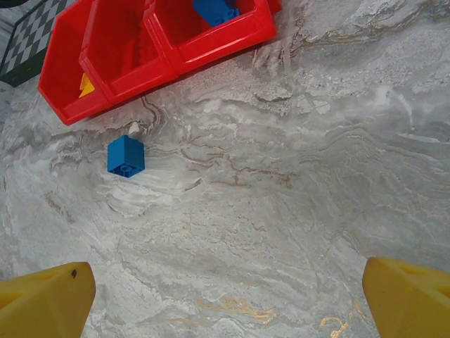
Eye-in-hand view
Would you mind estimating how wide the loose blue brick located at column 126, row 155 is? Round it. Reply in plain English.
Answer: In reality, the loose blue brick located at column 126, row 155 is 4 cm wide.
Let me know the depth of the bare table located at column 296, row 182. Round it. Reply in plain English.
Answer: The bare table located at column 296, row 182 sits 23 cm from the camera.
